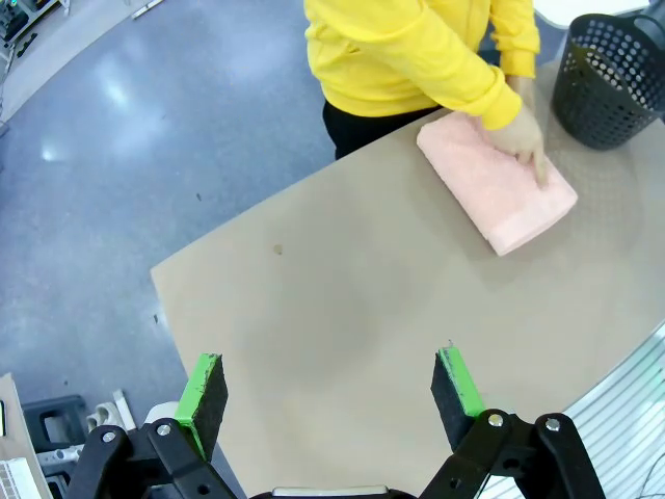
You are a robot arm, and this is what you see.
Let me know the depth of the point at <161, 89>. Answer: 2.016m
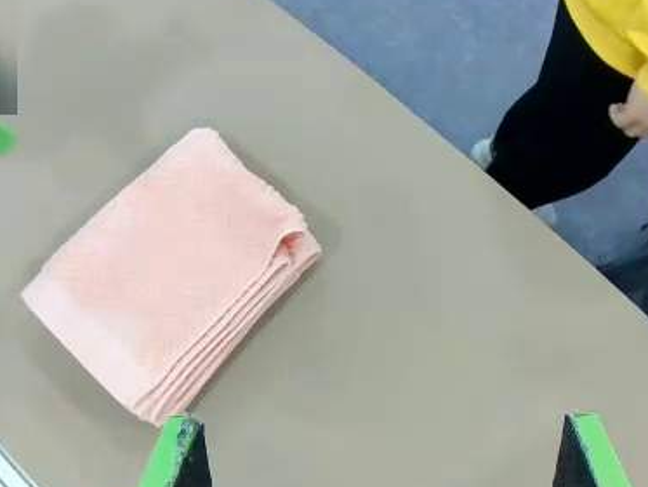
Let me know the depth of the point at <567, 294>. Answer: 0.678m
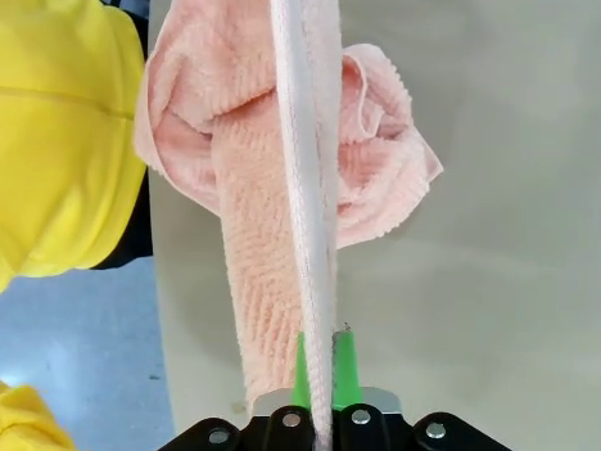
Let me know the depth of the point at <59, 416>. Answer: 1.856m
